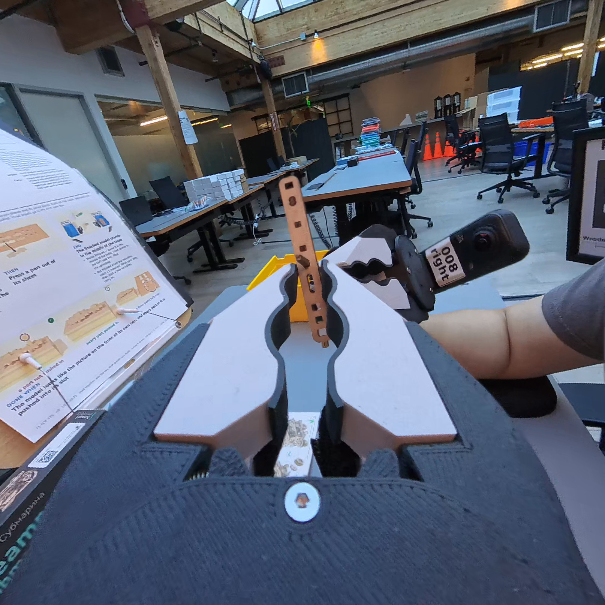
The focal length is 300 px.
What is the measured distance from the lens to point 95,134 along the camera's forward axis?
462.1 centimetres

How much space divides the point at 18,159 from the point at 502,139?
4.465 meters

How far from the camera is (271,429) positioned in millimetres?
75

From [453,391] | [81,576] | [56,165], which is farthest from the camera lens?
[56,165]

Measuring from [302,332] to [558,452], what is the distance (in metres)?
0.459

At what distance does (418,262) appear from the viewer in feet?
0.914

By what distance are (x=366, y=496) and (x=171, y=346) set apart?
772 millimetres

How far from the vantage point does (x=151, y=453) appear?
63 millimetres

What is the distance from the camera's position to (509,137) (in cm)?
336.5

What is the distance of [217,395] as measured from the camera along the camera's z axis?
2.92 inches

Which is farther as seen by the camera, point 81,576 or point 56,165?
point 56,165

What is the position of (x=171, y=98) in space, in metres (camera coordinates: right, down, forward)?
(-1.814, -2.836, 4.152)

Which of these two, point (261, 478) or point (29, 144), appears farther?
point (29, 144)

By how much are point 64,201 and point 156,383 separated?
515mm

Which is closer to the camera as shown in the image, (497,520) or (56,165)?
(497,520)

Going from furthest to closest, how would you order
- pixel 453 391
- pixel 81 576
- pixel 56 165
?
1. pixel 56 165
2. pixel 453 391
3. pixel 81 576

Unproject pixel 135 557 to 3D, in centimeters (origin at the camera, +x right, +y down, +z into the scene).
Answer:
(-2.4, 3.7, 4.7)

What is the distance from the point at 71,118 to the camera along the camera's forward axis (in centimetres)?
429.2

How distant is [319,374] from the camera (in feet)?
1.806

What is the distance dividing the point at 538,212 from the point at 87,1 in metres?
6.078

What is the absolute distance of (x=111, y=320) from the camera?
452 millimetres

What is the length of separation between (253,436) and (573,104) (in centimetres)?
397.2

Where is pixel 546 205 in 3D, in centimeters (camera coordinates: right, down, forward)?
(271.8, -108.2, 322.9)
